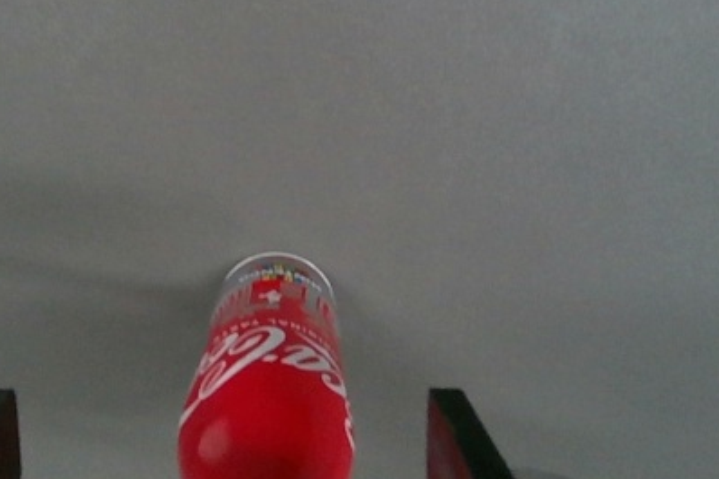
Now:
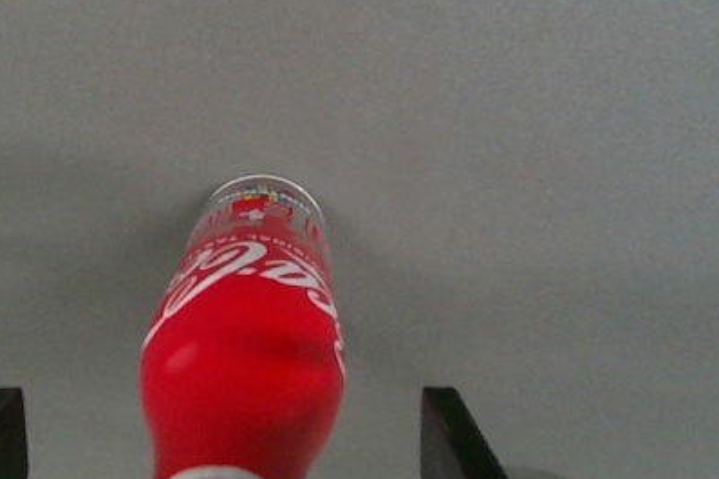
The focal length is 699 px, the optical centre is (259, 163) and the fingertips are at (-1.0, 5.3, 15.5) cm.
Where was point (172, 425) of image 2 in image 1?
out of view
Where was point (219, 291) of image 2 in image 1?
[246, 378]
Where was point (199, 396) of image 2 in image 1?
[232, 474]
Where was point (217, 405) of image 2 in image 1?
out of view
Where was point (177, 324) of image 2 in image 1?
[211, 408]
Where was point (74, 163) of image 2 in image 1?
[108, 239]
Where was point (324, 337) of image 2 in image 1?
[336, 416]
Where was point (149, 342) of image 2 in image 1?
[185, 420]
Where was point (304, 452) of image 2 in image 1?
out of view
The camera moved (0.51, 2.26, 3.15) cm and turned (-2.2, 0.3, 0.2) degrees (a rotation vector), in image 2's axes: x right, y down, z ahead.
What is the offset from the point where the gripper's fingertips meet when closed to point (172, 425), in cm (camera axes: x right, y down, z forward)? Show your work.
Same point in image 1: out of view, so can't triangulate
Depth by eye ≈ 14.4 cm
Right of the camera = (x − centre x) × depth / focal length = (172 − 259) × 14.4 / 699 = -1.8 cm
Down from the camera = (y − centre y) × depth / focal length = (425 − 163) × 14.4 / 699 = 5.4 cm
From the fingertips = (right, down, depth) − fingertips = (-1.8, 5.4, 14.4) − (-1.0, 5.3, 15.5) = (-0.8, 0.1, -1.1) cm
Between the fingers? yes
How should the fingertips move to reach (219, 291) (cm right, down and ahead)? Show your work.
Same point in image 1: (246, 378)
Lens distortion: small
Without the rotation = (246, 378) rotated by (2.2, -0.3, -0.2) degrees = (243, 349)
Parallax in y = 349 − 291 = 58 px
Pixels from centre = 349 − 163 = 186 px
Depth = (focal length × move down − pixels from centre × move ahead) / parallax = (699 × 2.26 − 186 × 3.15) / 58 = (1579.74 − 585.9) / 58 = 993.84 / 58 = 17.1 cm
Right of the camera = (x − centre x) × depth / focal length = (219 − 259) × 17.1 / 699 = -1.0 cm
Down from the camera = (y − centre y) × depth / focal length = (291 − 163) × 17.1 / 699 = 3.1 cm
From the fingertips = (right, down, depth) − fingertips = (-1.0, 3.1, 17.1) − (-1.0, 5.3, 15.5) = (0.0, -2.2, 1.6) cm
Between the fingers? no
